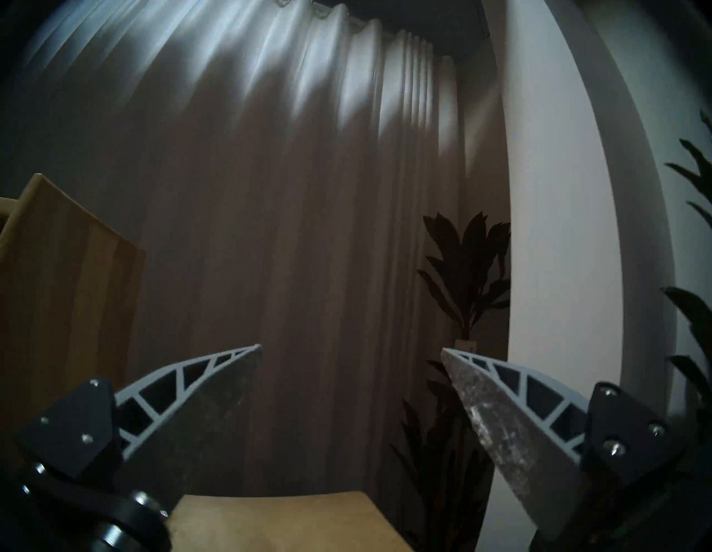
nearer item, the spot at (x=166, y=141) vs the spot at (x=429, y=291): the spot at (x=166, y=141)
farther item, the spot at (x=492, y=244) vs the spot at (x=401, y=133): the spot at (x=401, y=133)
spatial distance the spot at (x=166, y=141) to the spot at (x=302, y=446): 123.3 cm
